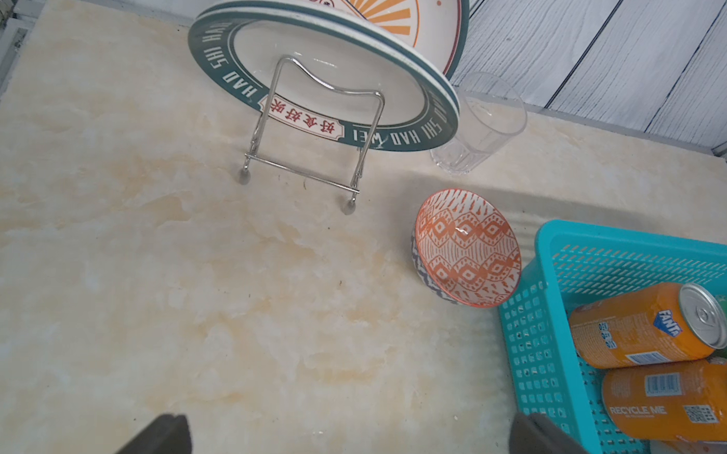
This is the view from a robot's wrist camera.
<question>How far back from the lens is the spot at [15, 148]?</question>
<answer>278 millimeters.</answer>
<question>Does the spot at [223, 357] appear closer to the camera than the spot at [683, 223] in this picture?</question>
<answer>Yes.</answer>
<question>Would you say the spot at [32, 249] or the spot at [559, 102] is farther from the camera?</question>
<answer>The spot at [559, 102].</answer>
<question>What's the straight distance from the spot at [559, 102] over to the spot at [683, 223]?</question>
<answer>258 millimeters.</answer>
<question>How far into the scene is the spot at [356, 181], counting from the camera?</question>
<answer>357 millimeters.</answer>
